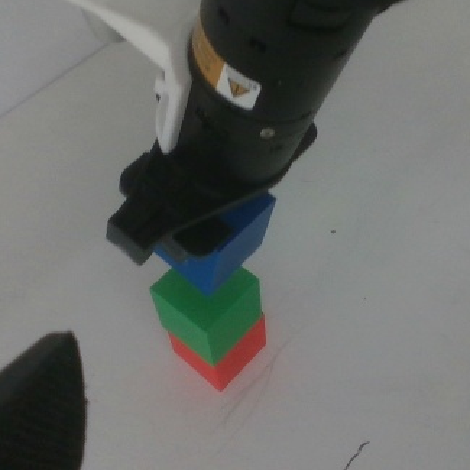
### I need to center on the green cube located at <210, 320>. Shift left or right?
left

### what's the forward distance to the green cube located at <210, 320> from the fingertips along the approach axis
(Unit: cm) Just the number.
25

